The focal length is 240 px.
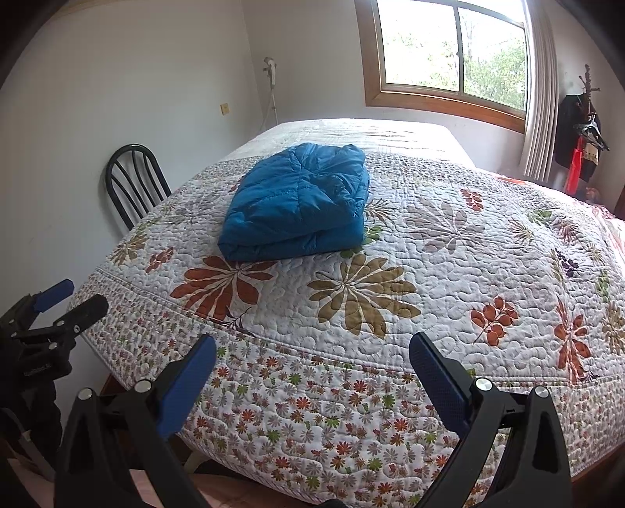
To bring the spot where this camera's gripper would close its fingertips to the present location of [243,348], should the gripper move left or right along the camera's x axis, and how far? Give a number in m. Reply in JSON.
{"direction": "left", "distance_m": 0.085}

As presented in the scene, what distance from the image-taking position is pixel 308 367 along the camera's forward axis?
0.243 meters

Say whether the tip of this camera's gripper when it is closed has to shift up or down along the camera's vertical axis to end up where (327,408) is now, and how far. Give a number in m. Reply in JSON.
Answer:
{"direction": "down", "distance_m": 0.103}

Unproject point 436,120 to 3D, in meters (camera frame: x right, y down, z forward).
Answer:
(1.033, -1.223, 1.542)

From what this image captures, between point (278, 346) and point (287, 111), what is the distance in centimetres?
221.3

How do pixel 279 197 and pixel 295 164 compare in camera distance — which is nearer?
pixel 279 197

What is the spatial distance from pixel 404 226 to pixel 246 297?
28.6cm

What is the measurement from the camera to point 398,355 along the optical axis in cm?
23.8

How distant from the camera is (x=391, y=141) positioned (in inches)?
26.26

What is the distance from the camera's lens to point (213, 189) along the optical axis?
0.663 m

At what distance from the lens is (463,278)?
297mm

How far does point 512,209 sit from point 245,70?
7.396 feet

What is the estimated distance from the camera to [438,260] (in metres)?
0.327

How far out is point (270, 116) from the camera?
191.0cm

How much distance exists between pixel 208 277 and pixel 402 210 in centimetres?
37.6

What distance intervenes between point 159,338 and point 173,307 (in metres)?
0.060

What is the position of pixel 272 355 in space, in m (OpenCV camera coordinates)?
(-0.046, 0.101, 0.261)

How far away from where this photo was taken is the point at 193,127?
4.297ft

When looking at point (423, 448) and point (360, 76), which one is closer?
point (423, 448)

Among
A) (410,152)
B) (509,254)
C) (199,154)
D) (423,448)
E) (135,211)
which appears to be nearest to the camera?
(423,448)

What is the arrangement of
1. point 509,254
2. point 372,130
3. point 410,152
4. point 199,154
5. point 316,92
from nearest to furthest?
point 509,254 < point 410,152 < point 372,130 < point 199,154 < point 316,92

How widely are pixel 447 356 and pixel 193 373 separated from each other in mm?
250

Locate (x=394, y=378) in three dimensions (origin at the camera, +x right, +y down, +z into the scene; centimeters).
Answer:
(8.5, 11.6, 22.0)

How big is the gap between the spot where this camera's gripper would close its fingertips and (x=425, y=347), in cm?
6.0

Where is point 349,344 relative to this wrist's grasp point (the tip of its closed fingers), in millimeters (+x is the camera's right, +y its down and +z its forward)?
(40, 50, 127)

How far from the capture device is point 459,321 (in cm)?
25.1

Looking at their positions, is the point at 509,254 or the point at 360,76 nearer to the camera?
the point at 509,254
